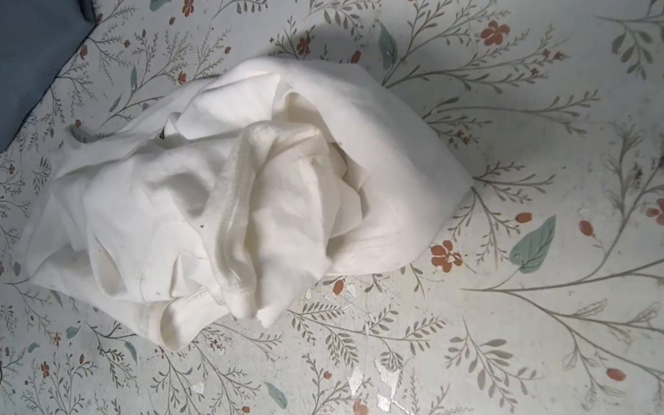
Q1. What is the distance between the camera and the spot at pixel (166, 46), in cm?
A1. 36.9

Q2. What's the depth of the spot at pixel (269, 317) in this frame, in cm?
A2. 22.3

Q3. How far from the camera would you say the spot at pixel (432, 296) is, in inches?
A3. 8.4

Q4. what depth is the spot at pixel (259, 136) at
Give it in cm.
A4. 20.0

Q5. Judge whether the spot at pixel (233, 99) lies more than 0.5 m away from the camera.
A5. no

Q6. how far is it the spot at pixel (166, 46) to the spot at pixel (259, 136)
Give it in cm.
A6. 23.1

